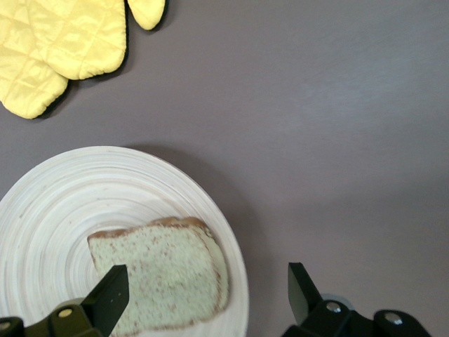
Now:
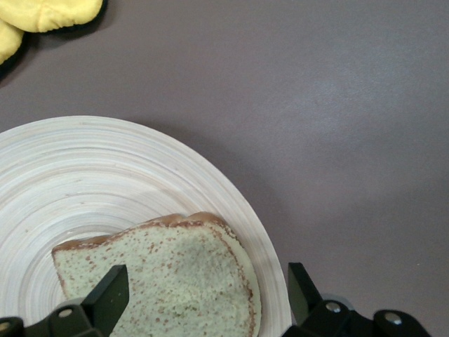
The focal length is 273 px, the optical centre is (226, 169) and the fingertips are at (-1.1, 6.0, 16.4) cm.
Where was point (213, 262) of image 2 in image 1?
[194, 253]
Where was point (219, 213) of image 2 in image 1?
[201, 218]
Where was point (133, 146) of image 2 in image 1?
[143, 168]
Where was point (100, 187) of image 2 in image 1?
[120, 194]
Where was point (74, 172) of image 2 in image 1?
[103, 183]
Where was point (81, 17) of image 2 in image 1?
[109, 68]
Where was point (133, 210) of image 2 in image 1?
[143, 212]
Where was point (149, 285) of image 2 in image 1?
[152, 266]
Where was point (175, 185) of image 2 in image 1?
[172, 196]
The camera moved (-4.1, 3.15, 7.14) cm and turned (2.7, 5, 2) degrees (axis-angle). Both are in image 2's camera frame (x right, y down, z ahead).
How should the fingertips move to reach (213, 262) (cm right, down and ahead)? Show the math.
In image 1: (194, 253)
Lens distortion: small
With the camera's turn undone = (194, 253) rotated by (-2.7, -5, -2) degrees = (172, 270)
Parallax in x = 172 − 213 = -41 px
Pixels from centre = 172 − 226 = -54 px
Depth = (focal length × move right − pixels from centre × move ahead) ÷ parallax = (273 × (-4.1) − (-54) × 7.14) ÷ (-41) = (-1119.3 − (-385.56)) ÷ (-41) = -733.74 ÷ (-41) = 17.9 cm
Right of the camera = (x − centre x) × depth ÷ focal length = (213 − 226) × 17.9 ÷ 273 = -0.9 cm
Down from the camera = (y − centre y) × depth ÷ focal length = (262 − 169) × 17.9 ÷ 273 = 6.1 cm
Offset = (right, down, depth) − fingertips = (-0.9, 6.1, 17.9) − (-1.1, 6.0, 16.4) = (0.2, 0.1, 1.5) cm
Is that point where the fingertips would close? maybe
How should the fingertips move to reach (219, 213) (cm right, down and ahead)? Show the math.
In image 1: (201, 218)
Lens distortion: small
With the camera's turn undone = (201, 218) rotated by (-2.7, -5, -2) degrees = (178, 233)
Parallax in x = 178 − 219 = -41 px
Pixels from centre = 178 − 226 = -48 px
Depth = (focal length × move right − pixels from centre × move ahead) ÷ parallax = (273 × (-4.1) − (-48) × 7.14) ÷ (-41) = (-1119.3 − (-342.72)) ÷ (-41) = -776.58 ÷ (-41) = 18.9 cm
Right of the camera = (x − centre x) × depth ÷ focal length = (219 − 226) × 18.9 ÷ 273 = -0.5 cm
Down from the camera = (y − centre y) × depth ÷ focal length = (213 − 169) × 18.9 ÷ 273 = 3.0 cm
Offset = (right, down, depth) − fingertips = (-0.5, 3.0, 18.9) − (-1.1, 6.0, 16.4) = (0.6, -3.0, 2.5) cm
Is that point where the fingertips would close? no
